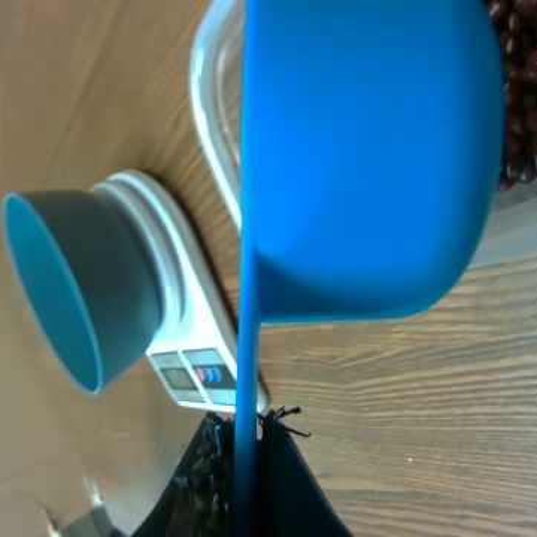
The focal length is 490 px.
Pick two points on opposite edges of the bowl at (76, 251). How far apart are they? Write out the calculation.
Actual span ≈ 13.8 cm
Edges: (43, 191), (130, 364)
Span in the image = √((130 - 43)² + (364 - 191)²) = 194 px
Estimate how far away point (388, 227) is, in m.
0.090
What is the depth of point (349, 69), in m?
0.089
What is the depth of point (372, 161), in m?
0.089
